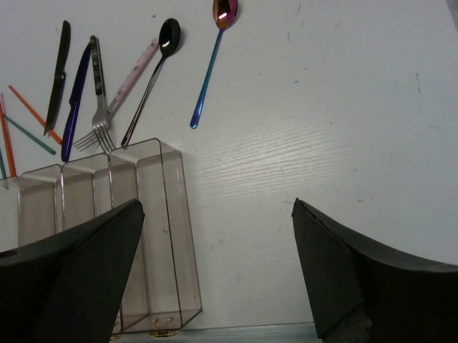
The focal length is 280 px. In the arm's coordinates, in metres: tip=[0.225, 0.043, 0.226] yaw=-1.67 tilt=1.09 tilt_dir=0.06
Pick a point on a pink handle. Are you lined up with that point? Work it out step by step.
Pink handle: pixel (144, 60)
Spot straight below the gripper: (275, 218)
Offset right in the image ≈ -0.197 m
Offset up in the image ≈ 0.245 m
Image right, in the arm's axes = (cos(yaw), sin(yaw)) = (cos(-1.67), sin(-1.67)) = (-0.099, -0.995)
Image up, in the arm's axes = (-sin(yaw), cos(yaw)) = (0.995, -0.099)
Move = offset right · image right + offset up · image up = -0.197 · (-0.099, -0.995) + 0.245 · (0.995, -0.099) = (0.263, 0.172) m
Goal = tip + move = (0.225, 0.043) + (0.263, 0.172) = (0.488, 0.215) m
Distance to move = √(0.263² + 0.172²) = 0.314 m
Lined up (within 0.02 m)? 0.314 ≥ 0.02, so no
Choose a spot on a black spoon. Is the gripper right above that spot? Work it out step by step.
Black spoon: pixel (170, 31)
Spot straight below the gripper: (275, 218)
Offset right in the image ≈ -0.146 m
Offset up in the image ≈ 0.274 m
Image right, in the arm's axes = (cos(yaw), sin(yaw)) = (cos(-1.67), sin(-1.67)) = (-0.099, -0.995)
Image up, in the arm's axes = (-sin(yaw), cos(yaw)) = (0.995, -0.099)
Move = offset right · image right + offset up · image up = -0.146 · (-0.099, -0.995) + 0.274 · (0.995, -0.099) = (0.287, 0.118) m
Goal = tip + move = (0.225, 0.043) + (0.287, 0.118) = (0.512, 0.161) m
Distance to move = √(0.287² + 0.118²) = 0.310 m
Lined up (within 0.02 m)? 0.310 ≥ 0.02, so no
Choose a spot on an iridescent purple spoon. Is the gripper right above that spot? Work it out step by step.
Iridescent purple spoon: pixel (223, 16)
Spot straight below the gripper: (275, 218)
Offset right in the image ≈ -0.064 m
Offset up in the image ≈ 0.286 m
Image right, in the arm's axes = (cos(yaw), sin(yaw)) = (cos(-1.67), sin(-1.67)) = (-0.099, -0.995)
Image up, in the arm's axes = (-sin(yaw), cos(yaw)) = (0.995, -0.099)
Move = offset right · image right + offset up · image up = -0.064 · (-0.099, -0.995) + 0.286 · (0.995, -0.099) = (0.291, 0.035) m
Goal = tip + move = (0.225, 0.043) + (0.291, 0.035) = (0.516, 0.078) m
Distance to move = √(0.291² + 0.035²) = 0.293 m
Lined up (within 0.02 m)? 0.293 ≥ 0.02, so no
